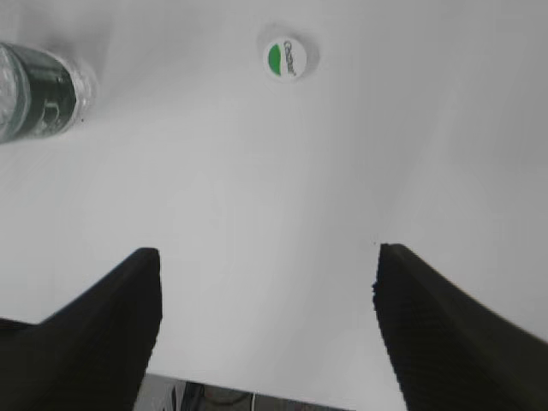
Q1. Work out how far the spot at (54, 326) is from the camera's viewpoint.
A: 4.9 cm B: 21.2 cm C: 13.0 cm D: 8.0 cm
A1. D: 8.0 cm

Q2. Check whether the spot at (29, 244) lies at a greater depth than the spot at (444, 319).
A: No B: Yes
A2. B: Yes

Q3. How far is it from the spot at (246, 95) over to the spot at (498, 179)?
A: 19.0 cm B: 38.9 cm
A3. A: 19.0 cm

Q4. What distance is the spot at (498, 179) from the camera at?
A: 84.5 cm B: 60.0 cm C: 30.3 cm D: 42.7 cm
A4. C: 30.3 cm

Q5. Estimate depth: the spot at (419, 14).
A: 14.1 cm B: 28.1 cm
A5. B: 28.1 cm

